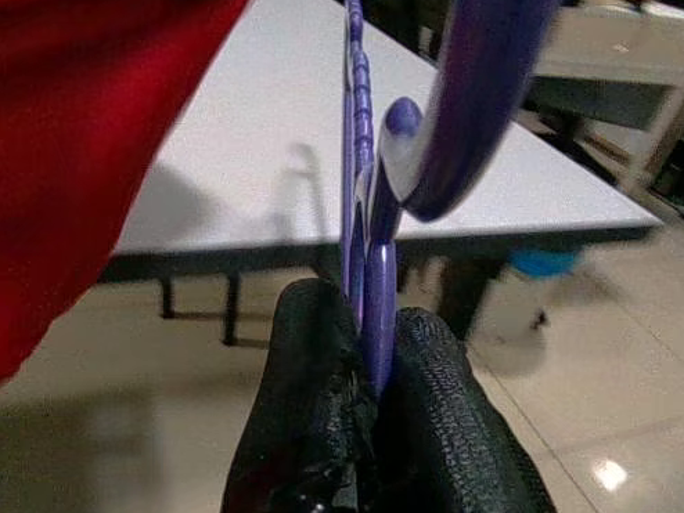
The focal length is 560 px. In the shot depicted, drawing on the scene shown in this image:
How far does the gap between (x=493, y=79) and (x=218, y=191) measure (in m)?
0.239

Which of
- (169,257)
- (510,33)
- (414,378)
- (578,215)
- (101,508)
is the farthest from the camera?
(101,508)

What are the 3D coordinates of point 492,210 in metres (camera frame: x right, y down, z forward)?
(0.083, -0.025, 0.315)

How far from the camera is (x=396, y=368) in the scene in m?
0.074

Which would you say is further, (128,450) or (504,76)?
(128,450)

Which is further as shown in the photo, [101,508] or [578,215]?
[101,508]

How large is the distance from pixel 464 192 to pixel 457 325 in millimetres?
365

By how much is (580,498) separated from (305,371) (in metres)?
1.094

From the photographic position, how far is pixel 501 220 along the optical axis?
1.011ft

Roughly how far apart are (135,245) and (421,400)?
0.619ft

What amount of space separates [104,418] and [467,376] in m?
0.987

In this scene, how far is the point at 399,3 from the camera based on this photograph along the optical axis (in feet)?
3.290

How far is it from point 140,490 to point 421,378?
0.908 metres

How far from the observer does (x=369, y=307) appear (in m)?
0.078

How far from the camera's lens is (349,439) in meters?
0.060

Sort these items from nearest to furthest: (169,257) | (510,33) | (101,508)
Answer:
(510,33) < (169,257) < (101,508)

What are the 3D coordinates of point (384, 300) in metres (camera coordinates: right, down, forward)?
(0.006, 0.006, 0.079)

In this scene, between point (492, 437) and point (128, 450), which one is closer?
point (492, 437)

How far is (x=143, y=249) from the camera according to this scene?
0.227 m

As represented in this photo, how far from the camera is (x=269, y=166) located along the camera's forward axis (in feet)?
0.997

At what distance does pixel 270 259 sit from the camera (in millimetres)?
250

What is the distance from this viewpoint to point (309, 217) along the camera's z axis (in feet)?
0.882

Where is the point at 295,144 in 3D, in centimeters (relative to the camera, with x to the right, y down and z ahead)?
(-2.8, -6.6, 33.1)
